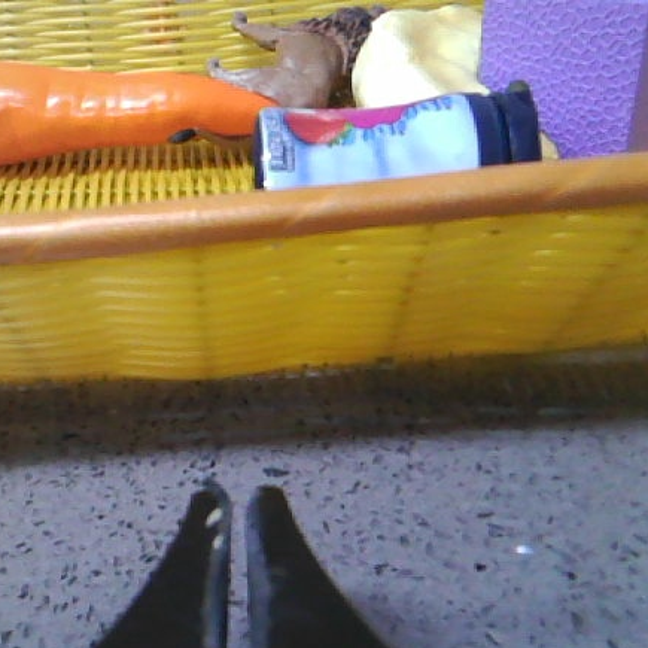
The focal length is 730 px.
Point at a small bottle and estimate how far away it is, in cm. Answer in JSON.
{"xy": [453, 133], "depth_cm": 20.2}
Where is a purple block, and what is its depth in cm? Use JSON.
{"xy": [608, 67], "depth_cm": 23.9}
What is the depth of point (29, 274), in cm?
13.7
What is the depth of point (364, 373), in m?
0.20
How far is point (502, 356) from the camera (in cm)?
20.0
